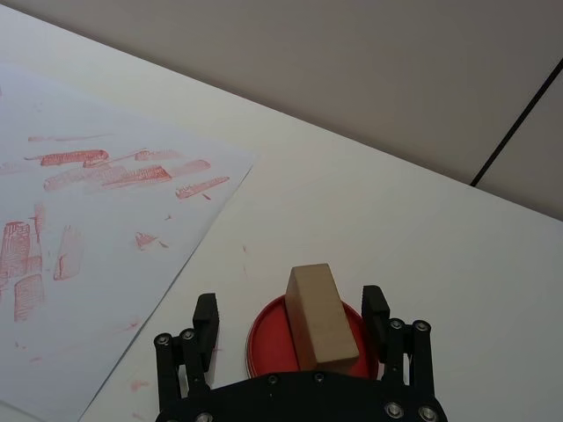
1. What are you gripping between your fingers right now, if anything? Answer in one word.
Nothing
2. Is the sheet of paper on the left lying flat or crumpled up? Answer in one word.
Flat
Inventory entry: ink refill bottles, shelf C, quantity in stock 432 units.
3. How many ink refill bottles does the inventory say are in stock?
432 units
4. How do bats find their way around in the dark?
Most bats use echolocation, making high-pitched calls and listening for the echoes.
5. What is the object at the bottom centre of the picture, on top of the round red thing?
It is a tan rectangular block that looks wooden.
6. depth of the spot at (548, 44)
In centimeters, please.
Estimated at 26.0 centimeters.
